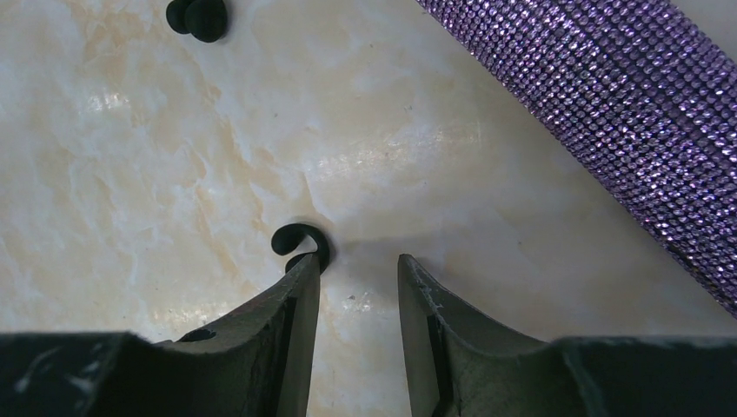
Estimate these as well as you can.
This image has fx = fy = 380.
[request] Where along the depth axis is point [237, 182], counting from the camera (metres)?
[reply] around 0.175 metres
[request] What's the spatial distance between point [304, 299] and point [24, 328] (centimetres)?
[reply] around 27.5 centimetres
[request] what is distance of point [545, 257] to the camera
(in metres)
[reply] around 0.135 metres
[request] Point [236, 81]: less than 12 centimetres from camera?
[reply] no
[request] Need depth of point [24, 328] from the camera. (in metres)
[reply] around 0.258 metres
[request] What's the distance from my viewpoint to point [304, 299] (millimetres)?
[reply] around 104 millimetres
